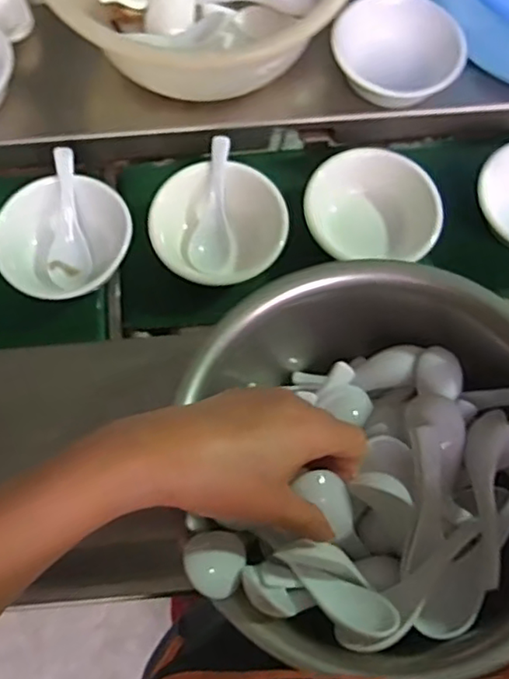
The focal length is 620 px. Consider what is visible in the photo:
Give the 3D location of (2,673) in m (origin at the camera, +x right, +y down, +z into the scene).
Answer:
(-0.493, 0.656, 1.195)

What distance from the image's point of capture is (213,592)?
1.070ft

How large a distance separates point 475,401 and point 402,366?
52 mm

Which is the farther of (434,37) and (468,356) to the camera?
(434,37)

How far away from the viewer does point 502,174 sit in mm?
538

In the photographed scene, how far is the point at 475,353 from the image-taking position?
1.389 ft

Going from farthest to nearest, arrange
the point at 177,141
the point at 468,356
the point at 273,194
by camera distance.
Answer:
the point at 177,141 > the point at 273,194 > the point at 468,356

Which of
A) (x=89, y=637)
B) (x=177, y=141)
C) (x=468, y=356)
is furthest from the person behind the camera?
(x=89, y=637)

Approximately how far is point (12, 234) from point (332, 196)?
27.1 cm

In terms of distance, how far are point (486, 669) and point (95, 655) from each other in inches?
44.05

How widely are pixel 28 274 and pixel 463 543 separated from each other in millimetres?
396

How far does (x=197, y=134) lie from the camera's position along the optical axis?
59.4 centimetres

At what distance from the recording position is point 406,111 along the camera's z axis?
1.876 feet

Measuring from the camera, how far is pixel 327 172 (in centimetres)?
53.9

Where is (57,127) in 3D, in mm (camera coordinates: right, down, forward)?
(-187, -201, 594)

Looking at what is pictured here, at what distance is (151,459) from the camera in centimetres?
26.6

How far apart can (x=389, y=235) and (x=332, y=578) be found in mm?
313

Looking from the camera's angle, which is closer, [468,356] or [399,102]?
[468,356]

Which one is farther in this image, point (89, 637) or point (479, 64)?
point (89, 637)

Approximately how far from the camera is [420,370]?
1.390 ft

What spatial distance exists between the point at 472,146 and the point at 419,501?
1.282 feet

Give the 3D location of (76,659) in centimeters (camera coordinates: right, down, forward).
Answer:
(-35.9, 64.6, 123.1)

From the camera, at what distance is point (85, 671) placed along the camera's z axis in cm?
122.9
